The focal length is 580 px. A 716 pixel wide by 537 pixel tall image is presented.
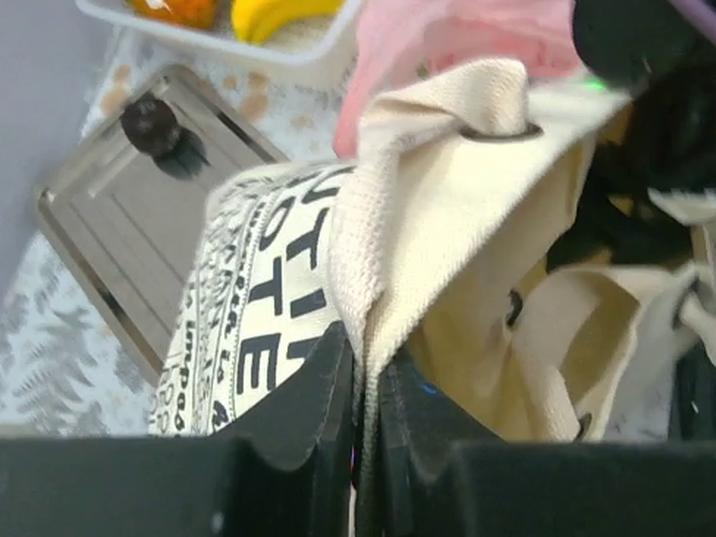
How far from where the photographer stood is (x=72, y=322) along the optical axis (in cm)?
63.6

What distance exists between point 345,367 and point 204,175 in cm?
57.9

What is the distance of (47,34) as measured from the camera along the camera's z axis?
0.709m

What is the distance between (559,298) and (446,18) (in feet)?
0.877

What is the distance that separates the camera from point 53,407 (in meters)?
0.607

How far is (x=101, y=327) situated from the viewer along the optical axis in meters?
0.623

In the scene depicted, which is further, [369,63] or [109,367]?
[109,367]

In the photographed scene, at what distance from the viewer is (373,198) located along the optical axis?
142mm

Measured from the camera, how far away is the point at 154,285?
0.621 meters

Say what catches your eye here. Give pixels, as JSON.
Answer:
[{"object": "hard metal ring", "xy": [501, 132]}]

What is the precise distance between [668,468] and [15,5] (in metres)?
0.820

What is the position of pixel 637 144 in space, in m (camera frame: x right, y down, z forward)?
(0.151, -0.067, 0.305)

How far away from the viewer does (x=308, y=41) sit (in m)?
0.671

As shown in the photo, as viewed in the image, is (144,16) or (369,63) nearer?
(369,63)

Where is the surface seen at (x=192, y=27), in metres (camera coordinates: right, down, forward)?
(-0.191, -0.280, 0.670)

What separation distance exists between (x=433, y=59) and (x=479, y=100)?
33.5 cm

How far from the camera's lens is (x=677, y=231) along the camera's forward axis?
29.1 cm

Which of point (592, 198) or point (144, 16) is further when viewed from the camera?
point (144, 16)
